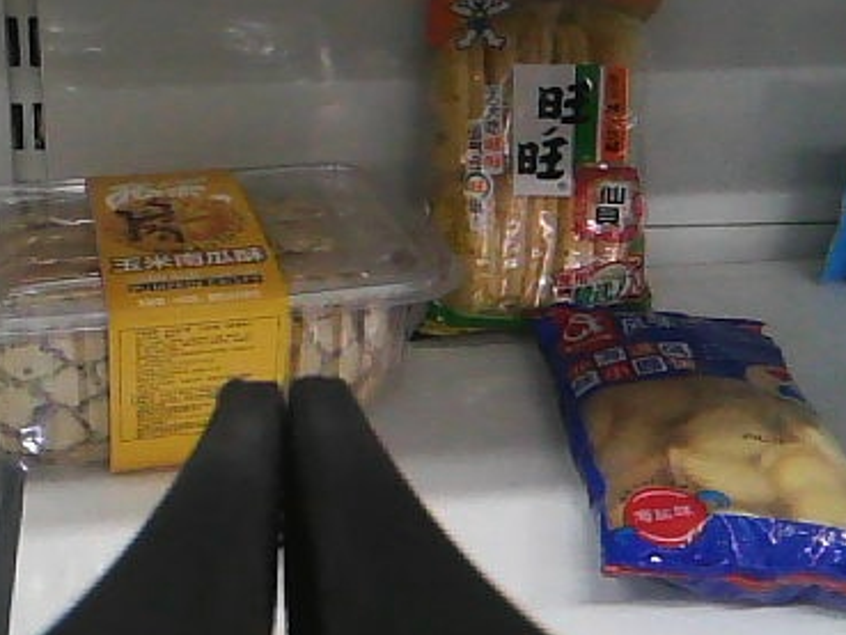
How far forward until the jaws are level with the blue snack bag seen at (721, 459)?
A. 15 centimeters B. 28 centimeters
B.
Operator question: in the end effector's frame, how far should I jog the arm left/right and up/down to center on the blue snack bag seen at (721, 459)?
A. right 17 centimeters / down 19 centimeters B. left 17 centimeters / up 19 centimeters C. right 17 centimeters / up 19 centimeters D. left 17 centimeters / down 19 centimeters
A.
